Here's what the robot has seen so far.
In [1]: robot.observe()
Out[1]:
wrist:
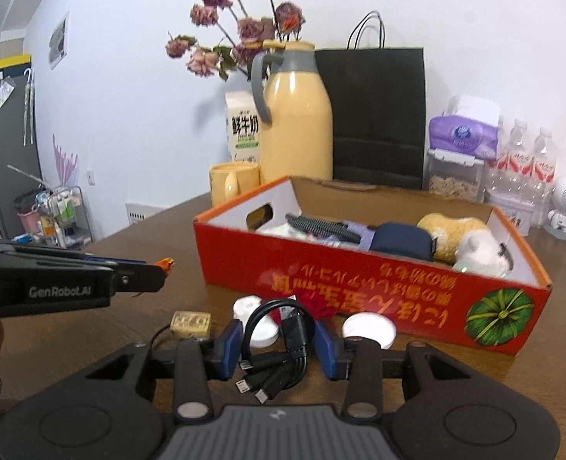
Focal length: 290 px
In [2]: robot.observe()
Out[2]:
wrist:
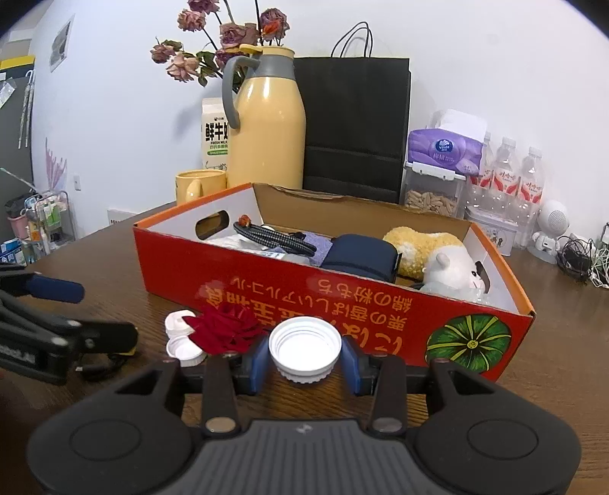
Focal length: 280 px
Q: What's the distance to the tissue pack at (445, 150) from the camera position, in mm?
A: 402 mm
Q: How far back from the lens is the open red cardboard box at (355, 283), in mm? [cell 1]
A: 218 mm
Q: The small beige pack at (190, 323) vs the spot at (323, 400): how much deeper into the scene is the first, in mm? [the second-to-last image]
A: 48 mm
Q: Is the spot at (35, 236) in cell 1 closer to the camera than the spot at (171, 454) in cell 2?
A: no
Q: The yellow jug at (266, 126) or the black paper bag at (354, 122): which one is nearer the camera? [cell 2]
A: the yellow jug
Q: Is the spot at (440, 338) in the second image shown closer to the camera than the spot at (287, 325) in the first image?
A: no
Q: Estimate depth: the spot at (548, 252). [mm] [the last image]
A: 449 mm
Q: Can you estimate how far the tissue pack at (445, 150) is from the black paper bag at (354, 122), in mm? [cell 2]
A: 181 mm
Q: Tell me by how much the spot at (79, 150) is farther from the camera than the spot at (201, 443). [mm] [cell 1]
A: 1321 mm
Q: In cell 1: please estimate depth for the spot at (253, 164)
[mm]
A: 561 mm
